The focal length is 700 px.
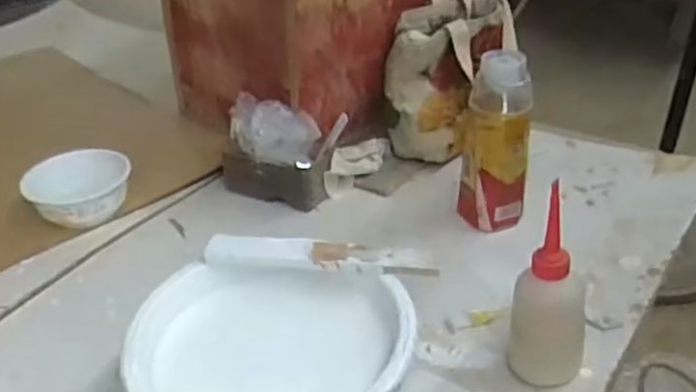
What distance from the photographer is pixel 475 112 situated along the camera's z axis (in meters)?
0.731

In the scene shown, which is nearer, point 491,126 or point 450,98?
point 491,126

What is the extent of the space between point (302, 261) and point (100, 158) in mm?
336

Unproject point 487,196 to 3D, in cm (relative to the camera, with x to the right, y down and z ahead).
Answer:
(15.0, 0.1, 75.5)

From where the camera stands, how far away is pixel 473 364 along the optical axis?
1.964 ft

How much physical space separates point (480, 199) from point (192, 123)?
0.468 meters

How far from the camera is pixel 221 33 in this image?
2.970 feet

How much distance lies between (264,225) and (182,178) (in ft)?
0.524

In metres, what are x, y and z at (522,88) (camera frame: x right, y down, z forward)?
(0.172, -0.105, 0.700)

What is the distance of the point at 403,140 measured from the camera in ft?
2.947

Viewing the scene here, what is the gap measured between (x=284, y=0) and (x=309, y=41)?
56 millimetres

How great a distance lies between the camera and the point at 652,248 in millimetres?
715

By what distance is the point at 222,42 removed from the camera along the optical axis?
909mm

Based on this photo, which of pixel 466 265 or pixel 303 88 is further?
pixel 303 88

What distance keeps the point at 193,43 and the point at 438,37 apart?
1.067 ft

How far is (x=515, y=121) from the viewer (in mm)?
713

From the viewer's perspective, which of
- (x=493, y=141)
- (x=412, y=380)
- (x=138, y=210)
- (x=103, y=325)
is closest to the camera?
(x=412, y=380)

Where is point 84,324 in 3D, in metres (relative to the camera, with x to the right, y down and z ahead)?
(-0.249, 0.122, 0.662)

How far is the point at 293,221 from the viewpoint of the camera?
0.826 meters

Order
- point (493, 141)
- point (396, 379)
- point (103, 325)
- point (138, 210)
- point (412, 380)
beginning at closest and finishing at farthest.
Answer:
point (396, 379), point (412, 380), point (103, 325), point (493, 141), point (138, 210)

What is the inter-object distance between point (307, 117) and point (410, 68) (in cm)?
13.6

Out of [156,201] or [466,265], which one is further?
[156,201]

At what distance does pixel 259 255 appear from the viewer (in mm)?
598
